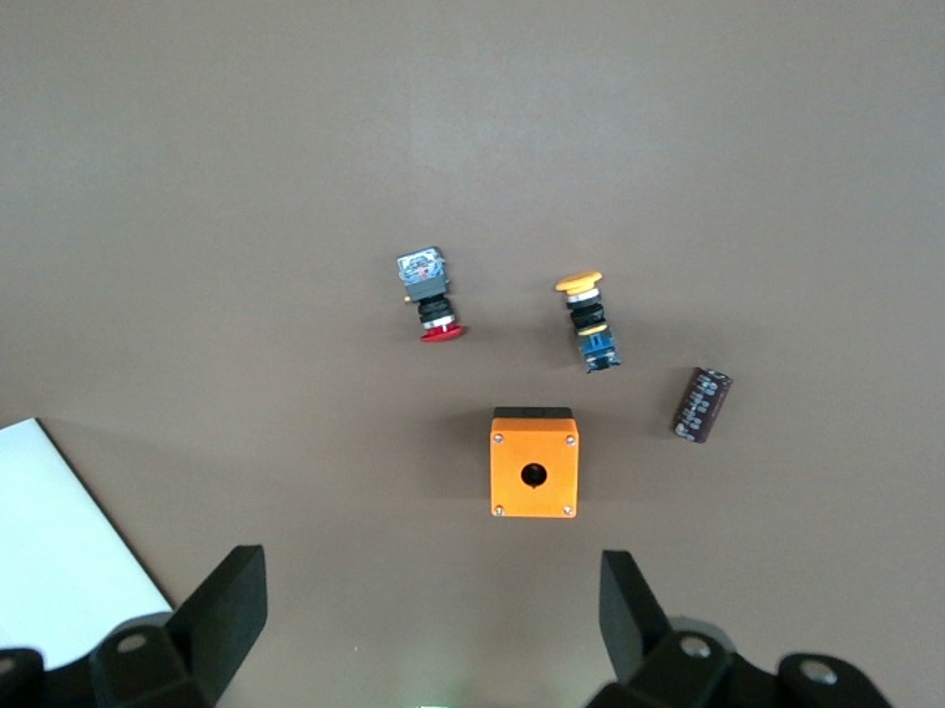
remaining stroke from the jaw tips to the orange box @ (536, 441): 30.3 centimeters
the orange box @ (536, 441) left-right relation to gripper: right
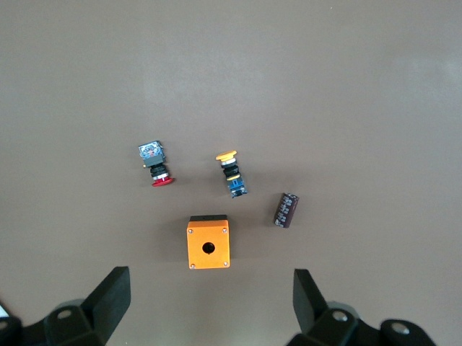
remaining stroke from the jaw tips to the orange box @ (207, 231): 31.2 centimeters
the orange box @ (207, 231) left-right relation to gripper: left
